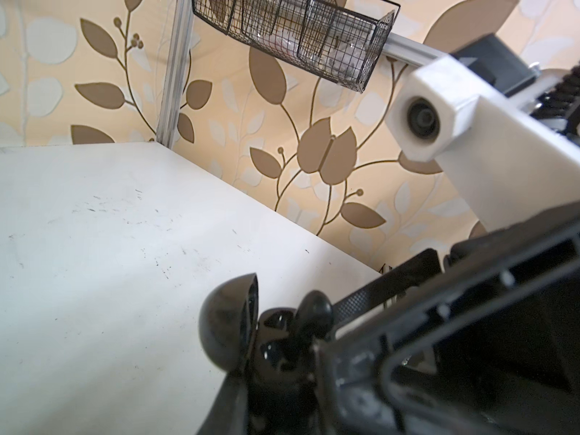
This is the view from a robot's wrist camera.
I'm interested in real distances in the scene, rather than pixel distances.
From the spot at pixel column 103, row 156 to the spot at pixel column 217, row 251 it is 34.8 cm.
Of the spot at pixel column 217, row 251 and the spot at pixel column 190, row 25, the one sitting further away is the spot at pixel column 190, row 25.
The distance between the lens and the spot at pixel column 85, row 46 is 47.2 cm.
